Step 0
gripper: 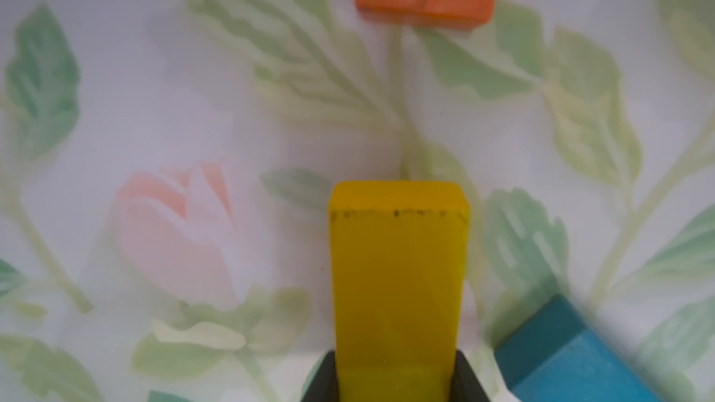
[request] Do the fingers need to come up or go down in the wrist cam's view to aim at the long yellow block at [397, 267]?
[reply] up
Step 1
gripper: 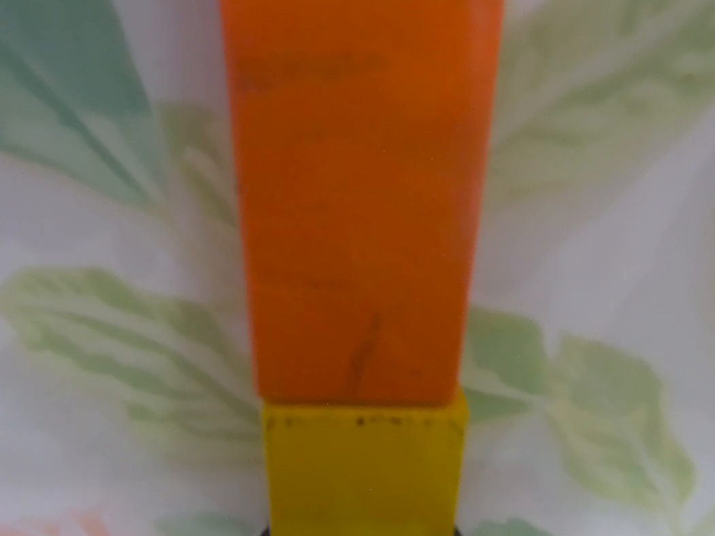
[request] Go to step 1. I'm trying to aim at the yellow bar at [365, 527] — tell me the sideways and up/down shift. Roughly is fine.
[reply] right 0 millimeters, up 19 millimeters
